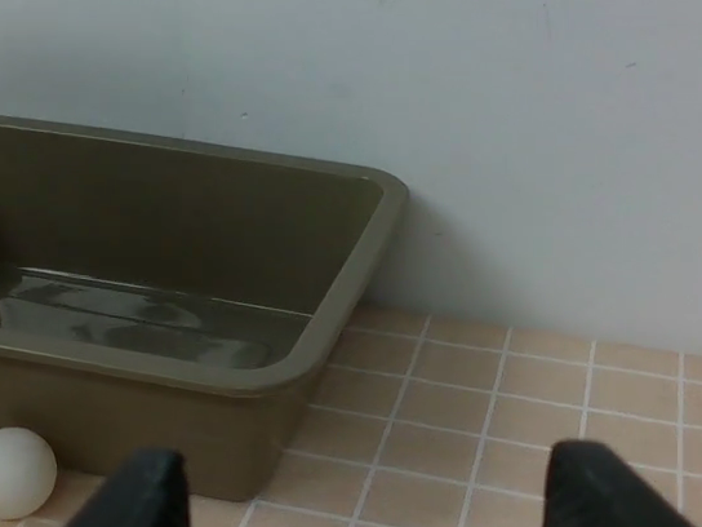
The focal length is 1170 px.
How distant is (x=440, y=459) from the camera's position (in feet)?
1.93

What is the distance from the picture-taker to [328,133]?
67.5 centimetres

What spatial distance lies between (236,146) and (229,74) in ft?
0.15

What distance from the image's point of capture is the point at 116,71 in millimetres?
689

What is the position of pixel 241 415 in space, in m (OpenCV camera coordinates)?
(-0.047, 0.065, 0.504)

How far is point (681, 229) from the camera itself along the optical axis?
2.131ft

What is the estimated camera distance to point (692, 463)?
593 mm

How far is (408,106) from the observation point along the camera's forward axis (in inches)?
25.76

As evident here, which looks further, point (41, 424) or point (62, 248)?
point (62, 248)

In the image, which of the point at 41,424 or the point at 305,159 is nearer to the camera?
the point at 41,424

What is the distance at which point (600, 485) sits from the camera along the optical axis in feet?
0.34

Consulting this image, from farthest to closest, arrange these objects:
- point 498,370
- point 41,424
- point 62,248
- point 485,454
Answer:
point 62,248
point 498,370
point 485,454
point 41,424

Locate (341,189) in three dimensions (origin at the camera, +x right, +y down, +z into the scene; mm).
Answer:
(-5, -42, 661)

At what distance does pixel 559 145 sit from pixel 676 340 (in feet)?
0.45

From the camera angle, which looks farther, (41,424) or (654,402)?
(654,402)

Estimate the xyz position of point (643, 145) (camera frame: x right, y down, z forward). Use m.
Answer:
(0.157, -0.064, 0.631)

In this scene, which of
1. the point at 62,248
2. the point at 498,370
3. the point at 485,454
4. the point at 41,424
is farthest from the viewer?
the point at 62,248

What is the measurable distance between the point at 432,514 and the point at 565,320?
19.1cm

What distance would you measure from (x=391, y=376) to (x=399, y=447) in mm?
63

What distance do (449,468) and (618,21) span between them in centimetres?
24.3

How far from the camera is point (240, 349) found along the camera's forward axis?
659 mm

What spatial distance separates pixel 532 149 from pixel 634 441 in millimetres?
166

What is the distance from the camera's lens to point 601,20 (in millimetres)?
603
